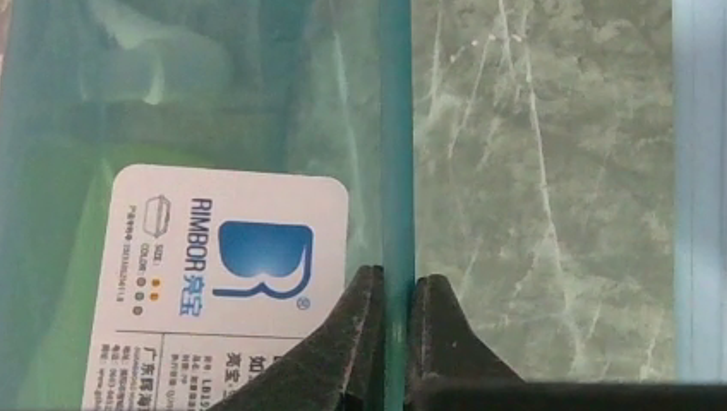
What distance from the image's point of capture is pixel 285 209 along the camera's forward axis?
16.0 centimetres

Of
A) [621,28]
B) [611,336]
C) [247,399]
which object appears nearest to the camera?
[247,399]

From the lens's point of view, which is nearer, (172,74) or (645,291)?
(172,74)

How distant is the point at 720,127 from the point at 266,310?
3.92 inches

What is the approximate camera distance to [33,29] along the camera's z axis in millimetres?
182

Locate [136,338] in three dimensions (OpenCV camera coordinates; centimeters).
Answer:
(-4.6, 2.7, 15.9)

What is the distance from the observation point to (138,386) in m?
0.157

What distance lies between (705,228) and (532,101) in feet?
0.437

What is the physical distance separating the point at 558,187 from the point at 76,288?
171 mm

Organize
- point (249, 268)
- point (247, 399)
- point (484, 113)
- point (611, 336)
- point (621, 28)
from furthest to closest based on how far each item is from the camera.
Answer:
point (484, 113) → point (611, 336) → point (621, 28) → point (249, 268) → point (247, 399)

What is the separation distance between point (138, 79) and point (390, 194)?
0.242ft

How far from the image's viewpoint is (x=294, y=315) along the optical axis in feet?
0.514

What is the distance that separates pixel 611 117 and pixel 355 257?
0.137 metres

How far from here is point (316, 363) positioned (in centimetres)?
9.5

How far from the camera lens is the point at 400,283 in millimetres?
135

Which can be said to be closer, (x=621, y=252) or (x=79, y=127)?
(x=79, y=127)

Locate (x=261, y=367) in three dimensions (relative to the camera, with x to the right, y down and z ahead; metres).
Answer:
(-0.021, 0.033, 0.156)

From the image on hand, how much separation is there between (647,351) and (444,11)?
153 millimetres

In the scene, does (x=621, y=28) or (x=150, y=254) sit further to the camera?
(x=621, y=28)

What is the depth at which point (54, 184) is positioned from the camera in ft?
0.579

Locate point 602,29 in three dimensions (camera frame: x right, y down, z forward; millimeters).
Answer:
(82, -60, 246)

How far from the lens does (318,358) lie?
9.7cm

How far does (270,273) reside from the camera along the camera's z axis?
158mm
